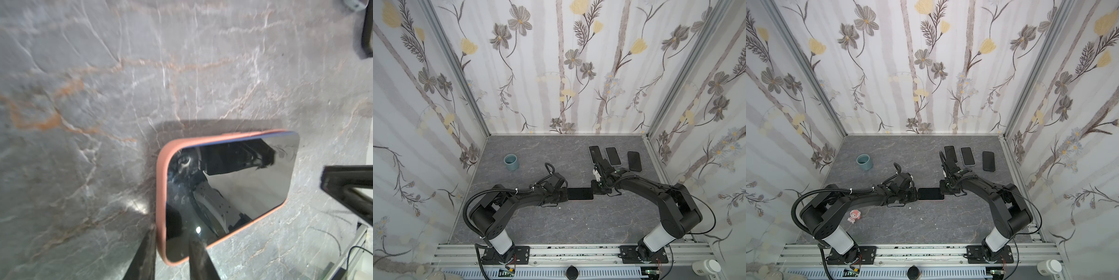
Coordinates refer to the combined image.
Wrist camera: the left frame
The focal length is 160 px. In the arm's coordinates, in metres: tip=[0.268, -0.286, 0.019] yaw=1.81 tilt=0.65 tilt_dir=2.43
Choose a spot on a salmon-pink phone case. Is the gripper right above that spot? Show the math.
Salmon-pink phone case: pixel (160, 201)
Spot straight below the gripper: (168, 236)
Offset right in the picture ≈ -0.004 m
Offset up in the picture ≈ 0.021 m
Picture right, in the arm's axes = (cos(yaw), sin(yaw)) = (cos(1.81), sin(1.81)) = (-0.237, 0.972)
Picture up, in the arm's axes = (-sin(yaw), cos(yaw)) = (-0.972, -0.237)
Move = offset right · picture right + offset up · picture up = -0.004 · (-0.237, 0.972) + 0.021 · (-0.972, -0.237) = (-0.019, -0.009) m
Target = tip + move = (0.268, -0.286) + (-0.019, -0.009) = (0.249, -0.295) m
Distance to move = √((-0.019)² + (-0.009)²) = 0.021 m
Lined up (within 0.02 m)? 0.021 ≥ 0.02, so no
